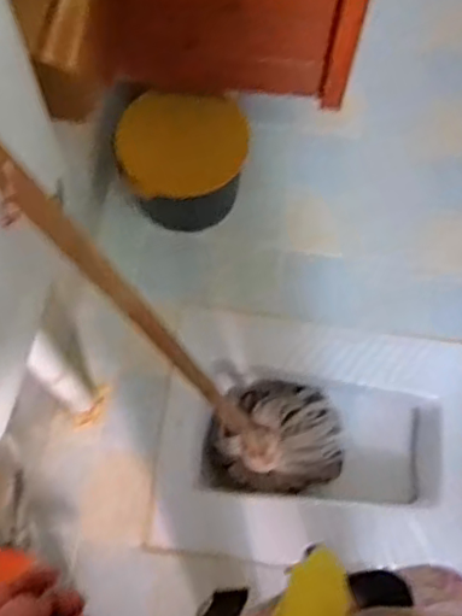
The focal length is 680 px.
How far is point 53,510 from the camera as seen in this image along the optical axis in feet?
4.120

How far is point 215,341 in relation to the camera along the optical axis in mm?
1410

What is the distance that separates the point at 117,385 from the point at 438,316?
2.097 feet

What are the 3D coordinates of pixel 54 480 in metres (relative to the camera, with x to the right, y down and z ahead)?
(-0.321, 0.304, 1.274)

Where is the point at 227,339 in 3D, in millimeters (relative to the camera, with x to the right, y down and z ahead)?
(-9, 57, 1409)

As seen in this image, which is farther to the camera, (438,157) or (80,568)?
(438,157)

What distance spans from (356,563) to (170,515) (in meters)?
0.333

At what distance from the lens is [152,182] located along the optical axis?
4.146 feet

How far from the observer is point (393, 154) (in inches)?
60.56

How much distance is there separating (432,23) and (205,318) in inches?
35.05

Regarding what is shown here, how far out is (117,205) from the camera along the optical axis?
1.351 meters

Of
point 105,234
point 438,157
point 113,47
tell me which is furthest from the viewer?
point 438,157

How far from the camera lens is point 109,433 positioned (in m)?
1.296

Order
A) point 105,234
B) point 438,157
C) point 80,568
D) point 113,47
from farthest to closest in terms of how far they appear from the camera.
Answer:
point 438,157
point 105,234
point 80,568
point 113,47

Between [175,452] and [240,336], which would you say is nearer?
[175,452]

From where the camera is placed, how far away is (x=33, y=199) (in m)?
0.521

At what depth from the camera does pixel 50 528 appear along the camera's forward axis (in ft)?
4.082

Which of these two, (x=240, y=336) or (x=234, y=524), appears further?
(x=240, y=336)

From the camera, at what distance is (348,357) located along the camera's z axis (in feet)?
4.520

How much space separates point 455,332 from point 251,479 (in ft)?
1.593

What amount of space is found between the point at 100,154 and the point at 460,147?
0.846m

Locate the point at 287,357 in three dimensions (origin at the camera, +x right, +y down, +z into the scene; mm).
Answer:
(112, 93, 1401)

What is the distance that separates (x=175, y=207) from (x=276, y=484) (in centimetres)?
57.1
